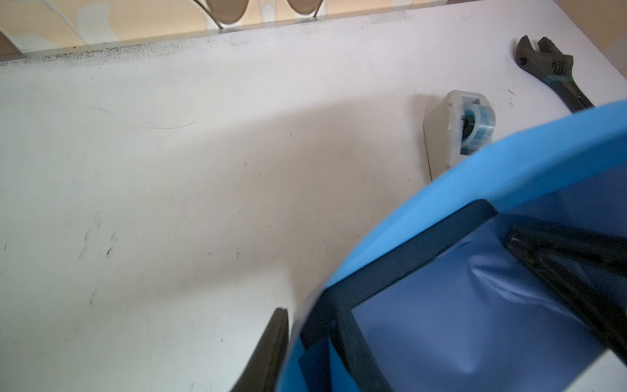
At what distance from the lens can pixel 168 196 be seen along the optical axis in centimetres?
24.4

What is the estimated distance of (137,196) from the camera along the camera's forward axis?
0.242 metres

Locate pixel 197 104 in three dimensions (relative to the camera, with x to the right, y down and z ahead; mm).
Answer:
(-152, -113, 288)

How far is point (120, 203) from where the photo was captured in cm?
23.8

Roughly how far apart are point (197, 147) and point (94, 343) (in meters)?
0.200

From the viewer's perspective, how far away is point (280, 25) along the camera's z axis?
13.80 inches

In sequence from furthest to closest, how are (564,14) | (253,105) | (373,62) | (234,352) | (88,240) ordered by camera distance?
(564,14) → (373,62) → (253,105) → (88,240) → (234,352)

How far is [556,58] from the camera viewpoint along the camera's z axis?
0.346 metres

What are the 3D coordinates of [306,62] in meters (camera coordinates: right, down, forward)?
(-0.011, -0.186, 0.327)

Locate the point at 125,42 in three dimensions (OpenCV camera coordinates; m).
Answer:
(-0.279, -0.213, 0.325)

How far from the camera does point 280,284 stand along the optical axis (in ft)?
0.730

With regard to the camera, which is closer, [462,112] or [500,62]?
[462,112]

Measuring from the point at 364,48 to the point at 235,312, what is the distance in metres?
0.383

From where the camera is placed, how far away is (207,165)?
10.24 inches

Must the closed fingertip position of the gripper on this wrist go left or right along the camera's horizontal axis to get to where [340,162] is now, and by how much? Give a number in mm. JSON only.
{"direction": "right", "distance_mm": 35}

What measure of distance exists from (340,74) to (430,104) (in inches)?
5.43

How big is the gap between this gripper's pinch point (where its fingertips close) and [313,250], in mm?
142

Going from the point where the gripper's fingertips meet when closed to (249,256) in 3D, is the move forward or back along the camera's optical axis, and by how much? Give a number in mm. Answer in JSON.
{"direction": "forward", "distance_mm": 135}

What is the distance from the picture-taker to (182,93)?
29.2cm

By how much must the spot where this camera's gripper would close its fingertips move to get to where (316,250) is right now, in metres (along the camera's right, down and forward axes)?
(0.005, 0.005, 0.142)

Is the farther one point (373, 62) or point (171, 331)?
point (373, 62)

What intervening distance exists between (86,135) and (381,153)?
1.186ft

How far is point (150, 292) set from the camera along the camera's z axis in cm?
21.2

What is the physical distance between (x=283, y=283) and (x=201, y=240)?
96 millimetres

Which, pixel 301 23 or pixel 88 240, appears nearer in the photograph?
pixel 88 240

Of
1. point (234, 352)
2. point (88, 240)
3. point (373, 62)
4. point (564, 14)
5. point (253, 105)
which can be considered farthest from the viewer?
point (564, 14)

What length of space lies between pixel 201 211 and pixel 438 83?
37.2 cm
